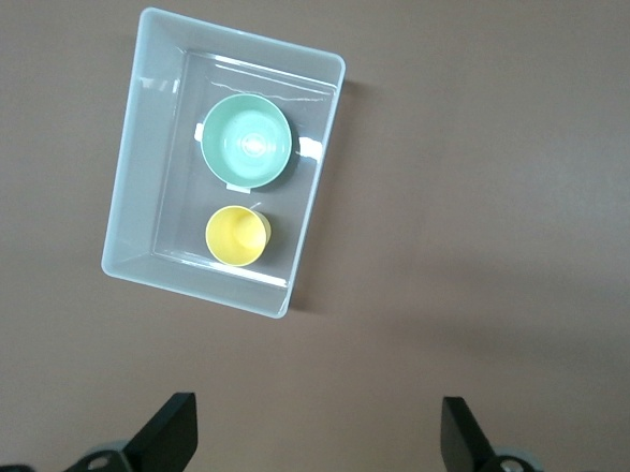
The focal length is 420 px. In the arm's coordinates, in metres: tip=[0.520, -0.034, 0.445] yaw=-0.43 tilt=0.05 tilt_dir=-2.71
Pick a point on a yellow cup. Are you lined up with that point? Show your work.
Yellow cup: pixel (237, 231)
Spot straight below the gripper: (349, 266)
Error right in the picture ≈ -0.148 m
Error up in the picture ≈ 0.058 m
Picture right, in the arm's axes = (cos(yaw), sin(yaw)) = (cos(-0.43), sin(-0.43)) = (0.909, -0.417)
Picture up, in the arm's axes = (-sin(yaw), cos(yaw)) = (0.417, 0.909)
Move = error right * picture right + error up * picture up = -0.148 * (0.909, -0.417) + 0.058 * (0.417, 0.909) = (-0.110, 0.114) m
Target = tip + move = (0.520, -0.034) + (-0.110, 0.114) = (0.410, 0.080) m
Distance to move = sqrt((-0.110)^2 + 0.114^2) = 0.158 m
Lined up (within 0.02 m)? 0.158 >= 0.02, so no
